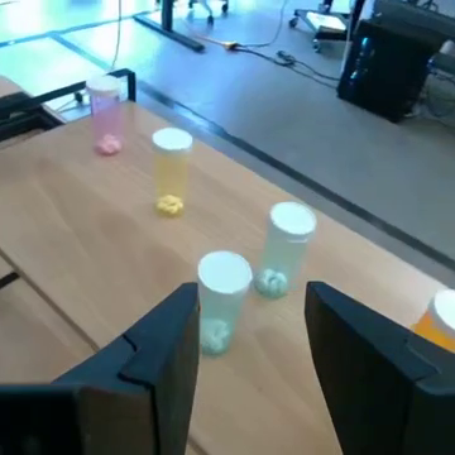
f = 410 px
Q1. Check this for me: is the white cap at <292, 215> narrower than 1.2 centimetres? Write 1 for yes and 0 for no.
A1. 0

Q2. Is the white cap at <292, 215> sitting left or right of the pink bottle in the photo?
A2. right

Q3. To land on the white cap at <292, 215>, should the pink bottle move up or down on screen?
A3. down

